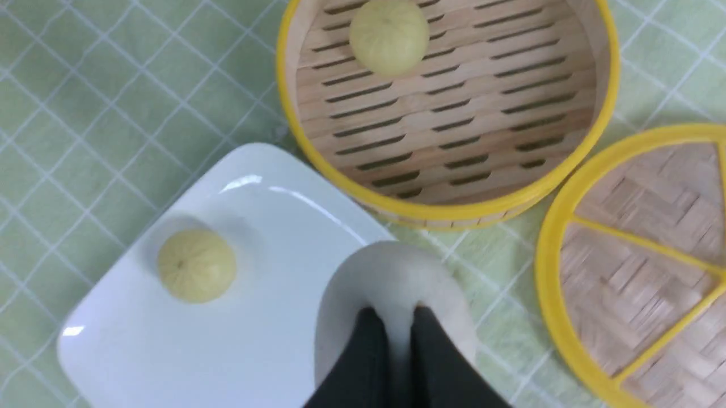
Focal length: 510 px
Query: How far does the spot at (x=615, y=183) lie from the point of view of this shot? Round it. Use a full sentence.
Result: The spot at (x=615, y=183) is at a depth of 35 cm.
Query: Please tell me the depth of the spot at (x=97, y=196) as seen from the camera. Round it. Use a full sentence.
Result: The z-distance from the camera to the spot at (x=97, y=196) is 43 cm.
Query: What is the distance between the camera and the spot at (x=203, y=355)? Round it. Use a full sentence.
Result: Judging by eye, the spot at (x=203, y=355) is 39 cm from the camera.
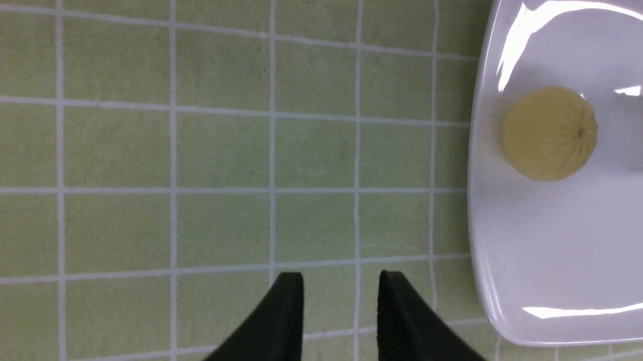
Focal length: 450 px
Query: How far does the spot at (x=138, y=207) lie from the point of view of this shot? Round it. Use a full sentence.
Result: The spot at (x=138, y=207) is at a depth of 21 cm.
Query: Please tell me the depth of the spot at (x=436, y=255) as seen from the camera. Round it. Use a full sentence.
Result: The z-distance from the camera to the spot at (x=436, y=255) is 27 cm.
Query: What is the distance between the camera and the spot at (x=480, y=320)? Round it. Use a full sentence.
Result: Judging by eye, the spot at (x=480, y=320) is 28 cm from the camera.
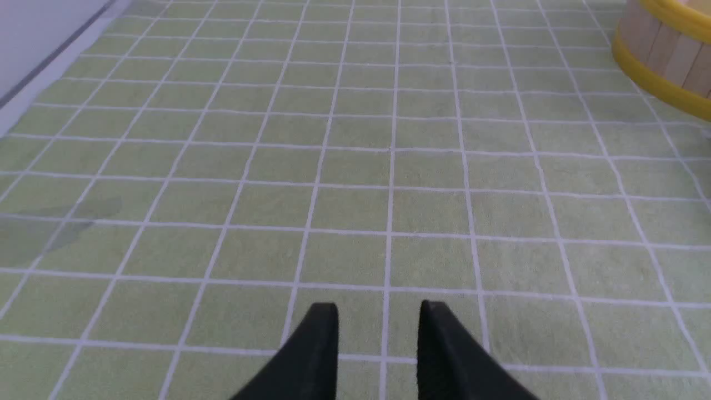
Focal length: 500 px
Query: How far does the spot at (x=400, y=246) lie from the point of view of this shot? Round it. Use a full sentence.
Result: The spot at (x=400, y=246) is at a depth of 29 cm.
Query: Please tell me the depth of the spot at (x=639, y=209) as seen from the camera. Round it. Use a full sentence.
Result: The z-distance from the camera to the spot at (x=639, y=209) is 31 cm.
Query: What is the distance between the camera and the spot at (x=367, y=197)? Round it. Use a full sentence.
Result: Judging by eye, the spot at (x=367, y=197) is 32 cm from the camera.
